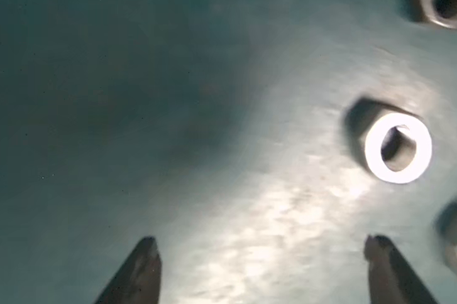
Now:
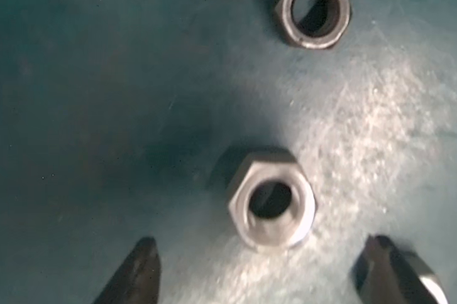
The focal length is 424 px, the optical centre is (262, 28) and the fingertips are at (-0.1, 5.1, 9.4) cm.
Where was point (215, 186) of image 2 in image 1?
[345, 123]
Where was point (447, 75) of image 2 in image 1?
out of view
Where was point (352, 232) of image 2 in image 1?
[443, 184]
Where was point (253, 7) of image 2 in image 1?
out of view
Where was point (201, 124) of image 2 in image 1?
[342, 72]
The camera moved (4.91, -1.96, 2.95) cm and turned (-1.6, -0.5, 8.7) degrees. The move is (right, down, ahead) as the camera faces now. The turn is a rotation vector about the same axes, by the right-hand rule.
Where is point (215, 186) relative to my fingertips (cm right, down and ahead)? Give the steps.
Same point in image 1: (345, 123)
Lens distortion: small
With the camera's turn undone = (345, 123) rotated by (1.6, 0.5, -8.7) degrees = (361, 97)
Parallax in x = 361 − 215 = 146 px
Pixels from centre = 361 − 262 = 99 px
Depth = (focal length × move right − pixels from centre × move ahead) / parallax = (424 × 4.91 − 99 × 2.95) / 146 = (2081.84 − 292.05) / 146 = 1789.79 / 146 = 12.3 cm
Right of the camera ≈ -1.4 cm
Down from the camera ≈ 4.3 cm
Offset = (right, down, depth) − fingertips = (-1.4, 4.3, 12.3) − (-0.1, 5.1, 9.4) = (-1.3, -0.8, 2.9) cm
Between the fingers? no
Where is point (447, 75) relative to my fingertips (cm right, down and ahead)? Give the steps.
Same point in image 1: out of view, so can't triangulate
Estimated depth ≈ 13.5 cm
Right of the camera = (x − centre x) × depth / focal length = (447 − 262) × 13.5 / 424 = 5.9 cm
Down from the camera = (y − centre y) × depth / focal length = (75 − 28) × 13.5 / 424 = 1.5 cm
Offset = (right, down, depth) − fingertips = (5.9, 1.5, 13.5) − (-0.1, 5.1, 9.4) = (6.0, -3.6, 4.1) cm
Between the fingers? no
